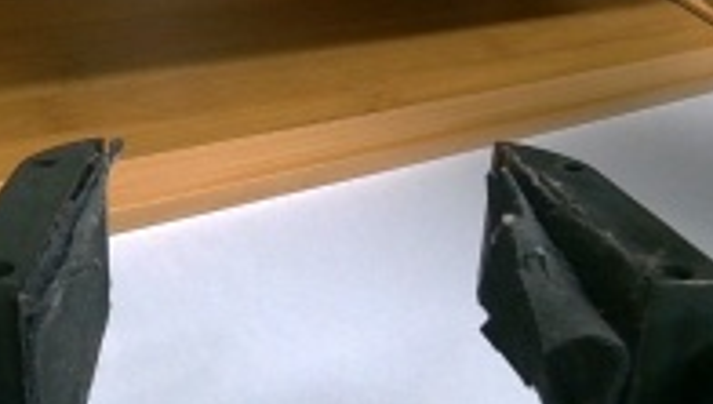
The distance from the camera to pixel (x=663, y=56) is 39.0 centimetres.
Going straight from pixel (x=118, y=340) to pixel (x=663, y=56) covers 30.0 centimetres.
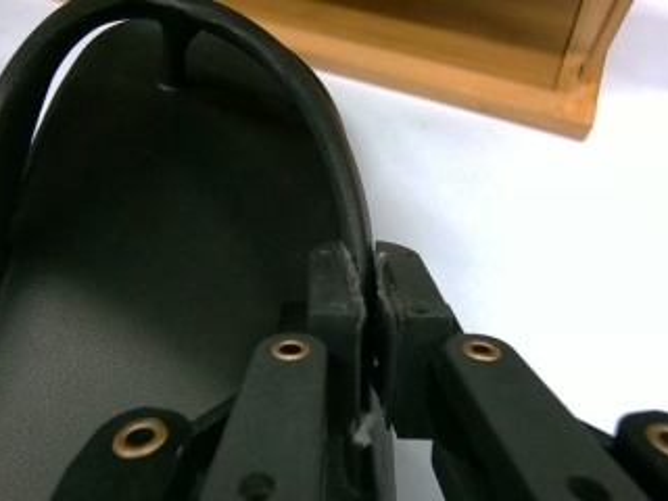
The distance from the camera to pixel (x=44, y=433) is 12.3 centimetres.
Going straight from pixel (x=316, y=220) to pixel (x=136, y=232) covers 6.7 centimetres.
